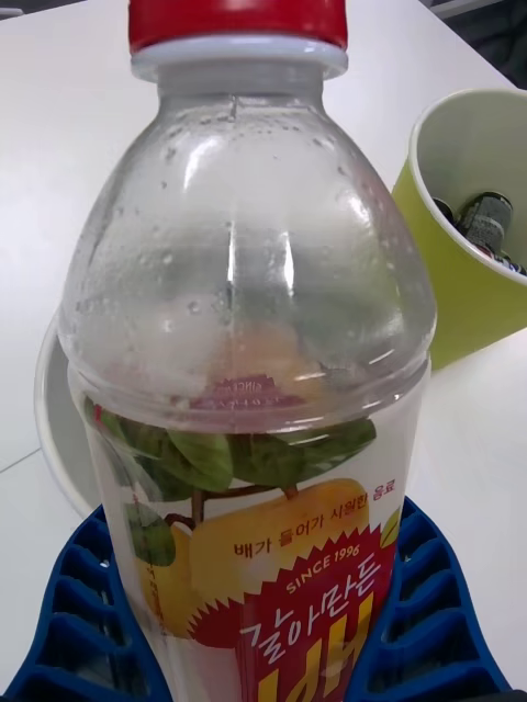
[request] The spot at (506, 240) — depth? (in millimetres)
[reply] 450 millimetres
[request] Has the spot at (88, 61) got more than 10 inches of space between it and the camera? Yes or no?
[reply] yes
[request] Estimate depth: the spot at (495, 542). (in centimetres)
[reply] 44.6 centimetres
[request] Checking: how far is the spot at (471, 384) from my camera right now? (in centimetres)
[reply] 51.3 centimetres
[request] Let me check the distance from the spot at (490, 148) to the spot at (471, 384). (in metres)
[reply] 0.258 metres
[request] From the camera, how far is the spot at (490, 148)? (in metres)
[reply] 0.409 metres
